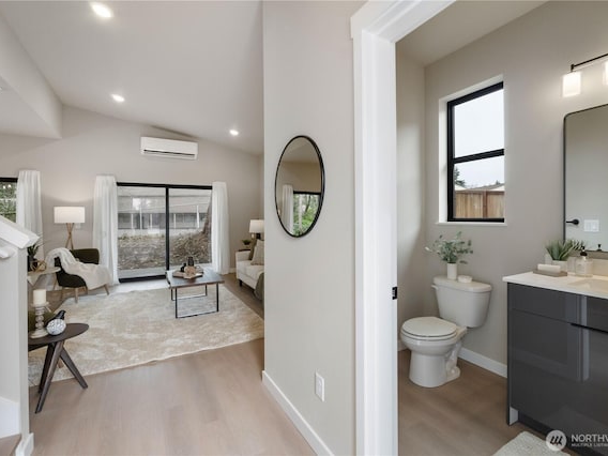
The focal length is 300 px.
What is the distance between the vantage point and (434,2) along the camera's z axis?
1009mm

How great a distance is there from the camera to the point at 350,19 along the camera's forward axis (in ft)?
4.30

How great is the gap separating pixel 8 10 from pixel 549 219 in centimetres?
489

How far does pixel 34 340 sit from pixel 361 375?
81.7 inches

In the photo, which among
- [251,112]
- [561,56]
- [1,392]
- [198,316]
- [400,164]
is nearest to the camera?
[1,392]

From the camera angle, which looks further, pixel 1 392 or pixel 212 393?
pixel 212 393

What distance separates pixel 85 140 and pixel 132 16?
11.7 ft

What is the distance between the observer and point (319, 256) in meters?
1.59

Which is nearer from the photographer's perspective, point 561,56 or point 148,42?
point 561,56

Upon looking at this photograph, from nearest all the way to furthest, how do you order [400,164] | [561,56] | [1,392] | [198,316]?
[1,392] < [561,56] < [400,164] < [198,316]

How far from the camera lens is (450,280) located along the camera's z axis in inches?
96.0

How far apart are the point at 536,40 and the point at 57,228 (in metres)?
6.77

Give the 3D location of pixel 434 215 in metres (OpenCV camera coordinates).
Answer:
(1.18, -0.11, 2.75)

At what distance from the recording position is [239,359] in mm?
2664

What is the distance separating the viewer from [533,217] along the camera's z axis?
6.87ft

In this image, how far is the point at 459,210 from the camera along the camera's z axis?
266cm

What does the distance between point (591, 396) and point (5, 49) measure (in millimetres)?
5311

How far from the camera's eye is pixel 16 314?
1.50m

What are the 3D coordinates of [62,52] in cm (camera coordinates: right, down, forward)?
(-279, -202, 347)

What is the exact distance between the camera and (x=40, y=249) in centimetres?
508

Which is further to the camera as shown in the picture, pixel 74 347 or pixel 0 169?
pixel 0 169

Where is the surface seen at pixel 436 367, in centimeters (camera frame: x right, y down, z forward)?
(96, 101, 219)

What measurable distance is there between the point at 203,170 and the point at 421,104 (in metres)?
4.76
